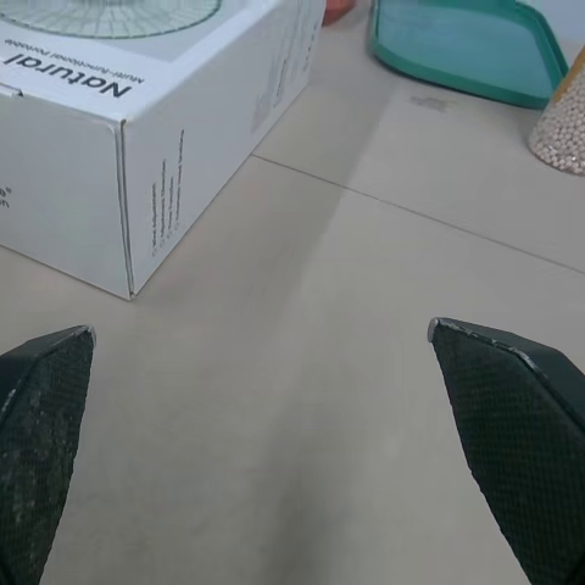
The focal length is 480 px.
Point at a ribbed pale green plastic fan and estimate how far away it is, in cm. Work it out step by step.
Position in the image: (94, 18)
Edges: (9, 19), (205, 19)
Size in pixels = 205 − 9 = 196 px
Physical size ≈ 8.2 cm
Depth = focal length × physical size / size in pixels = 480 × 8.2 / 196 = 20.1 cm
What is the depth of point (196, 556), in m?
0.145
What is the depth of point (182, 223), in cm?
23.3
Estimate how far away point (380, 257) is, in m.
0.247
